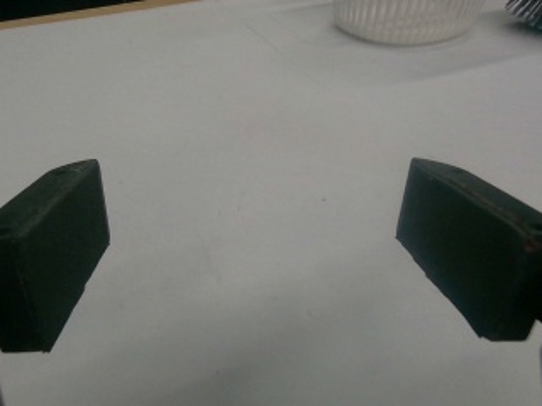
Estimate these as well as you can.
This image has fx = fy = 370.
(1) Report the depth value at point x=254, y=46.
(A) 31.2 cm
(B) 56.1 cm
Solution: A
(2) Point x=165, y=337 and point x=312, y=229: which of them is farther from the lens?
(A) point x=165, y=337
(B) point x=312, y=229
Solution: B
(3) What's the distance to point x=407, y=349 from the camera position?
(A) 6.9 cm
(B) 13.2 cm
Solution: B
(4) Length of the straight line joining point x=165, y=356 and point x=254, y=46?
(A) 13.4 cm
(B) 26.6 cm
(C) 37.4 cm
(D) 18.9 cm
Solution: B
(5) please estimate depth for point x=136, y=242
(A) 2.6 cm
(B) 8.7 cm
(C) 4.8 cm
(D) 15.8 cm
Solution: D
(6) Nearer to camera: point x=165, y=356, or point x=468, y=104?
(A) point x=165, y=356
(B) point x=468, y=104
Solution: A
